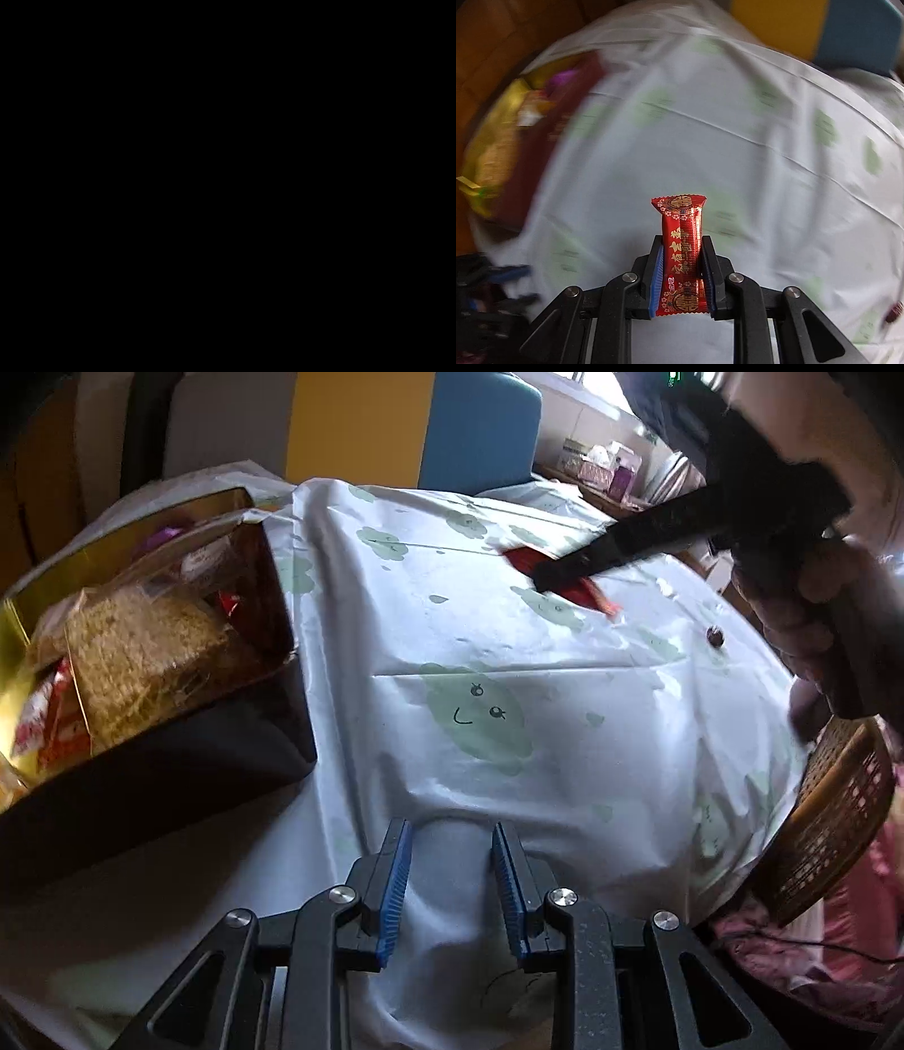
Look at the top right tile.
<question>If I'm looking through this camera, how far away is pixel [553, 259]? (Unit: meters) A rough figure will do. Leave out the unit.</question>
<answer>0.16</answer>
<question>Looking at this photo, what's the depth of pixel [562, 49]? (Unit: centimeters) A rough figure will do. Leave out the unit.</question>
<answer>40</answer>
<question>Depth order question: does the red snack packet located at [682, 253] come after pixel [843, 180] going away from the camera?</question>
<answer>no</answer>
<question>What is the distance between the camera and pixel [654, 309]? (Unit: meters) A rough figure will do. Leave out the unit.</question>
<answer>0.07</answer>
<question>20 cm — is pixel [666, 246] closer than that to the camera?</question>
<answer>yes</answer>
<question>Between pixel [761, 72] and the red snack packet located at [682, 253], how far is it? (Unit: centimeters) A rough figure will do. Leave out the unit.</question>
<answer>27</answer>
